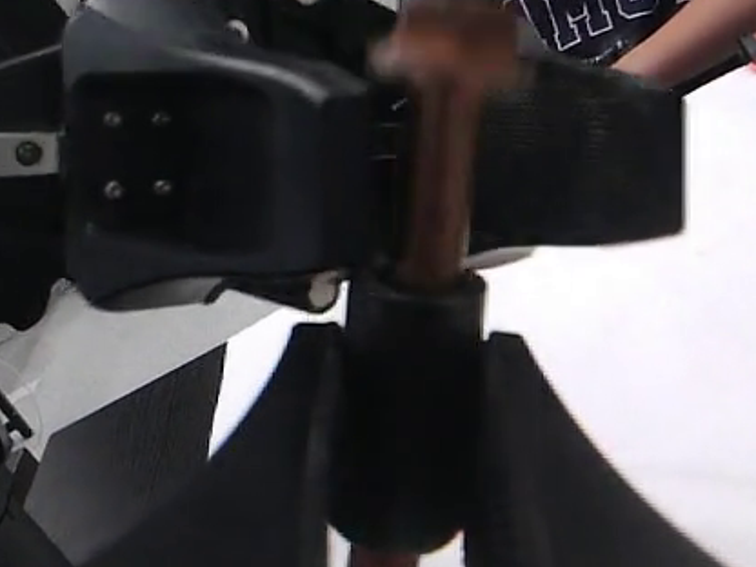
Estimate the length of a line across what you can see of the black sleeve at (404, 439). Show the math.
True size ~ 3.2 cm
Edges: (396, 551), (416, 292)
Size in the image = sqrt((416 - 396)**2 + (551 - 292)**2) = 260 px
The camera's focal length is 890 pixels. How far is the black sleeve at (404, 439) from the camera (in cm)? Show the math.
Distance = focal length * true size / size in the image = 890 * 3.2 / 260 = 11.0 cm
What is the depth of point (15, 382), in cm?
334.5
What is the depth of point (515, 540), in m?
0.075
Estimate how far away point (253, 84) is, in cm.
11.7
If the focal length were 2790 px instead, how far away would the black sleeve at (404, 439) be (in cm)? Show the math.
Distance = focal length * true size / size in the image = 2790 * 3.2 / 260 = 34.3 cm
